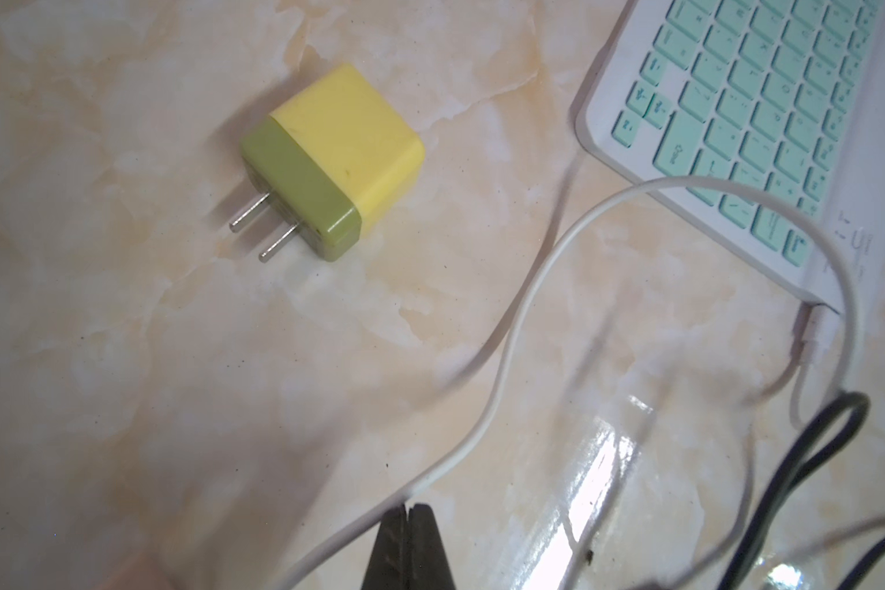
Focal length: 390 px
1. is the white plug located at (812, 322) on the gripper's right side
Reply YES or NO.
YES.
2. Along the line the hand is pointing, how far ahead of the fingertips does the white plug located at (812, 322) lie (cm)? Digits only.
8.5
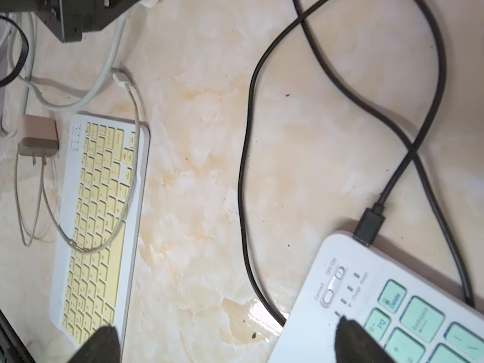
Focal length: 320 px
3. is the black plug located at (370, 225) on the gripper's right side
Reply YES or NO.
YES.
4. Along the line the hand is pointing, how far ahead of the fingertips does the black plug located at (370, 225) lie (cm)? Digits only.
7.5
